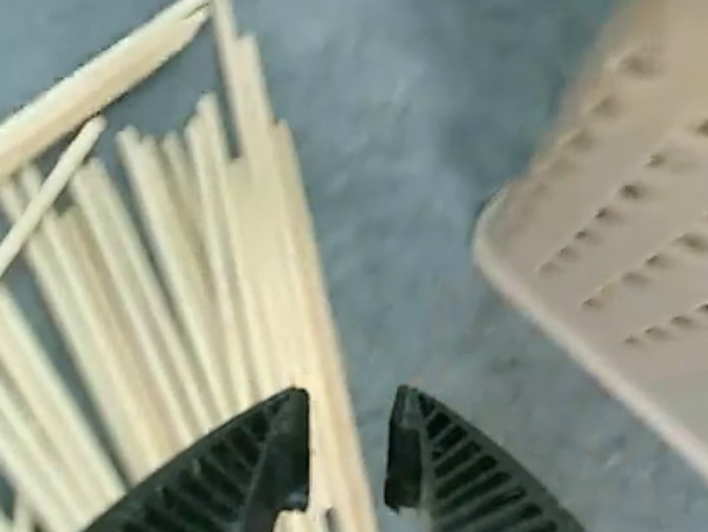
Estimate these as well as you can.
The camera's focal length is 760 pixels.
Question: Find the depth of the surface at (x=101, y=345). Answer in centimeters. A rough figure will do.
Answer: 23 centimeters from the camera.

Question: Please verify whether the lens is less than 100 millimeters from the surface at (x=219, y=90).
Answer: No.

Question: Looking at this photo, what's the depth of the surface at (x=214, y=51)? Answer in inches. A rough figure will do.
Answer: Depth: 11 inches.

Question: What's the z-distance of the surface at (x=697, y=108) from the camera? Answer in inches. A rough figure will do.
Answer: 5 inches, roughly.

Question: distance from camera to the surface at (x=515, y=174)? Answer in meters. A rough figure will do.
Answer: 0.26 meters or so.

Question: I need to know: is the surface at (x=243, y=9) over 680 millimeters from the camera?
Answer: No.

